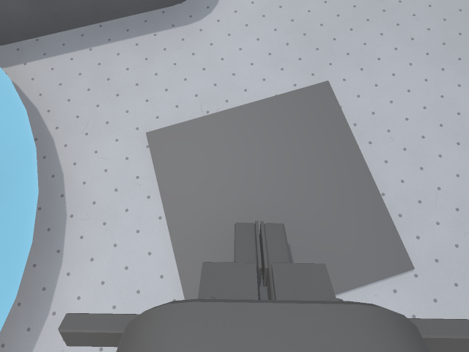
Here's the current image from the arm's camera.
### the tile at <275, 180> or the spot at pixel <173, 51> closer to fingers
tile at <275, 180>

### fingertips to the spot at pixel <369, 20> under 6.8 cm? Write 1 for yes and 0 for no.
0

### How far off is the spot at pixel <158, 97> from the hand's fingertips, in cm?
9.5

